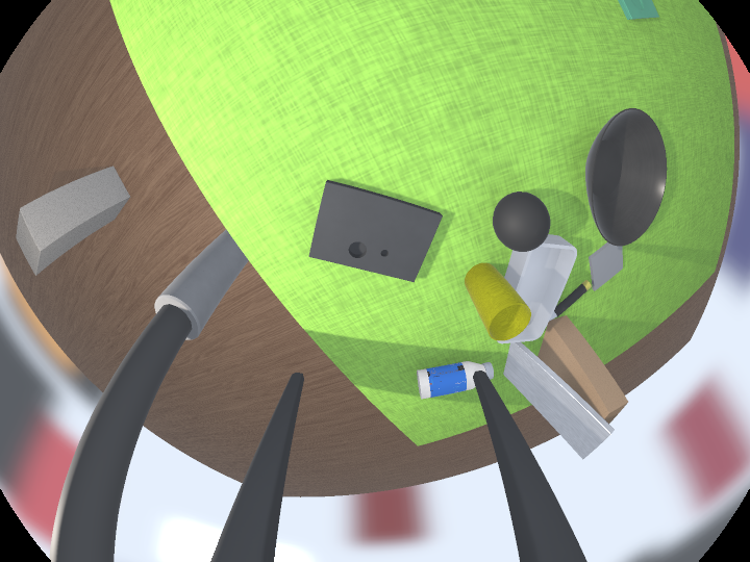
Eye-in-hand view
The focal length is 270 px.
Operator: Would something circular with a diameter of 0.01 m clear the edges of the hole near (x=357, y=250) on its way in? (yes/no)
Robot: yes
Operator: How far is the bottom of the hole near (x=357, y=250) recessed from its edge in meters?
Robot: 0.01
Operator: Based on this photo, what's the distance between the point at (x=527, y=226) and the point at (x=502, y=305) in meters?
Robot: 0.08
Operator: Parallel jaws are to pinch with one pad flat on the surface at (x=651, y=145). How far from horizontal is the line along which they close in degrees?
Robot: 36
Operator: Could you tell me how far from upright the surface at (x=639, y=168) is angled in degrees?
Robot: 42
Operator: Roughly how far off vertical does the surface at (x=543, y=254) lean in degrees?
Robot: 90
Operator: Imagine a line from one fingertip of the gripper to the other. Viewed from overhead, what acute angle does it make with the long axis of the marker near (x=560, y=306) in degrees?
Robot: 47
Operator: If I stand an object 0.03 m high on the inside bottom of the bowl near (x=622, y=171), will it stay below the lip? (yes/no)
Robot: yes
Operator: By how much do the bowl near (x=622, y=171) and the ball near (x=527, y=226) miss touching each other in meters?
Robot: 0.06
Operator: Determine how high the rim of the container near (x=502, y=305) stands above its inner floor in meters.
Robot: 0.09
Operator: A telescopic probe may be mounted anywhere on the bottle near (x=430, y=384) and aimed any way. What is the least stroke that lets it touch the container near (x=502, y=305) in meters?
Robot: 0.13
